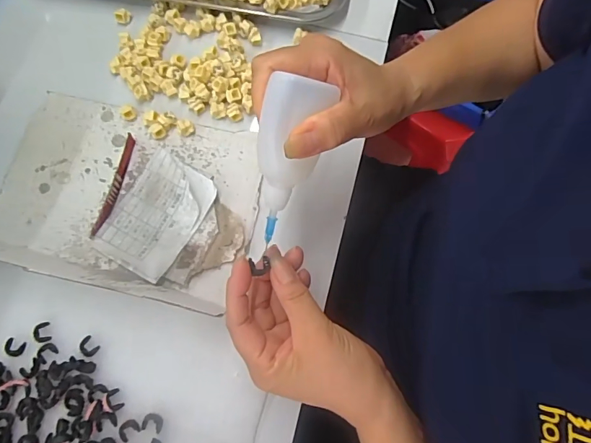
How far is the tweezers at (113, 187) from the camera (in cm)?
37.3
